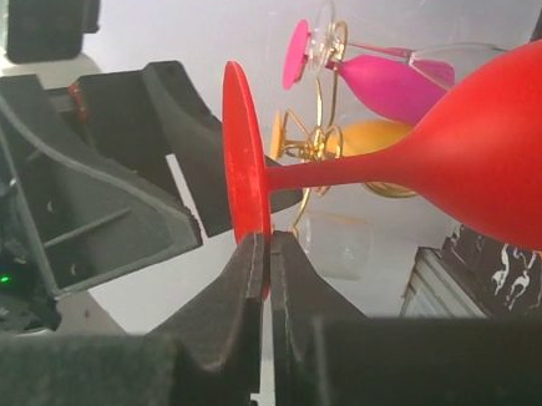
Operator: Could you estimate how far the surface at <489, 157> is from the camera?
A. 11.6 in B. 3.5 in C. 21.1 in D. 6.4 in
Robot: D. 6.4 in
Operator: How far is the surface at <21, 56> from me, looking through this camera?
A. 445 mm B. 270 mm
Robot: B. 270 mm
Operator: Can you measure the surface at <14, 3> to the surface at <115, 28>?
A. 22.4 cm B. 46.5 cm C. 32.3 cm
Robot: B. 46.5 cm
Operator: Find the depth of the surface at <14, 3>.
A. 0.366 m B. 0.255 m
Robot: B. 0.255 m
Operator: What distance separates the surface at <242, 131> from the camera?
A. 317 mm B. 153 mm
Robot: B. 153 mm
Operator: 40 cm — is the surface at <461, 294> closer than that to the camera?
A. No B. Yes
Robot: A. No
